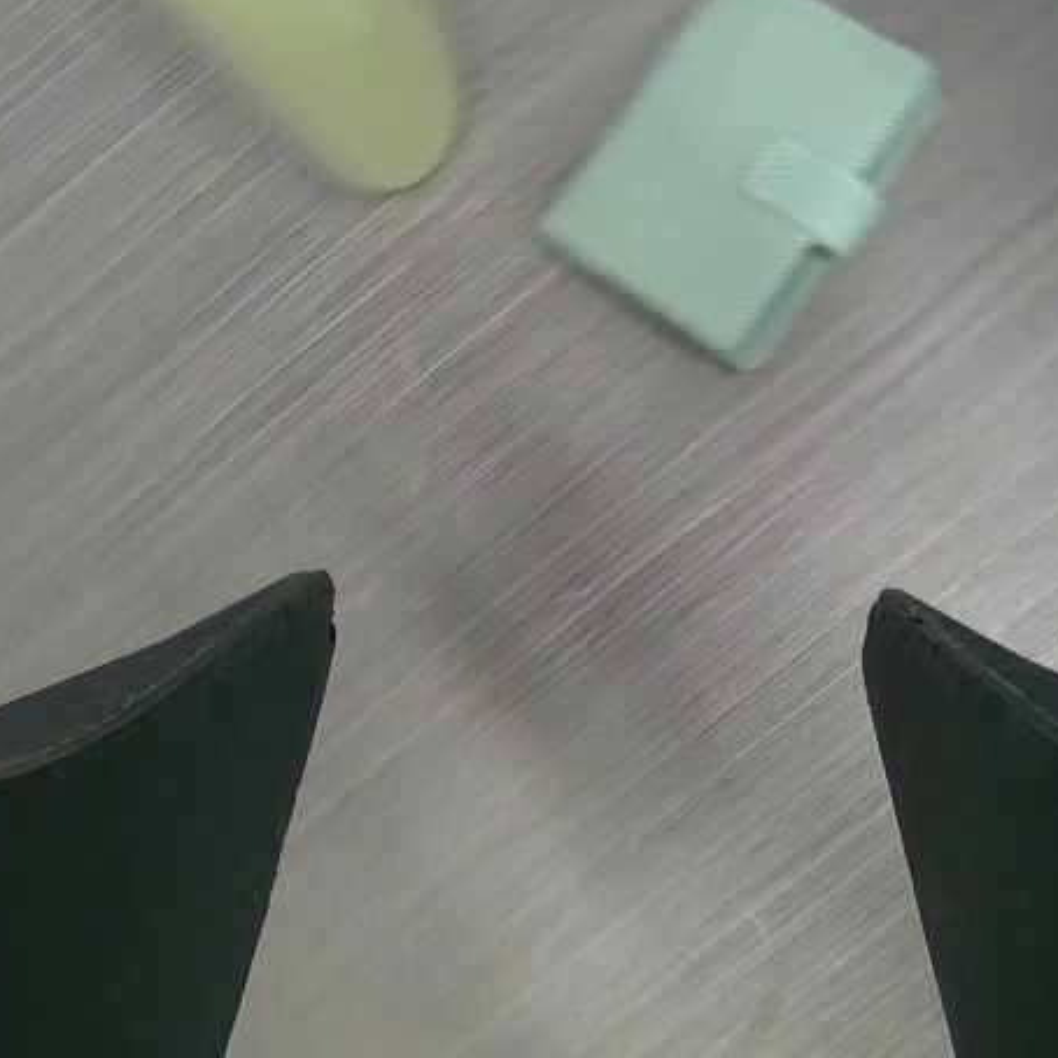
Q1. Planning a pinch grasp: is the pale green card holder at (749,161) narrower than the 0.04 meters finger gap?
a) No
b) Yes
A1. a) No

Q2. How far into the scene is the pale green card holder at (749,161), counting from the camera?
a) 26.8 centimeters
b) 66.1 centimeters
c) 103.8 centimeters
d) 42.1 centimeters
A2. a) 26.8 centimeters

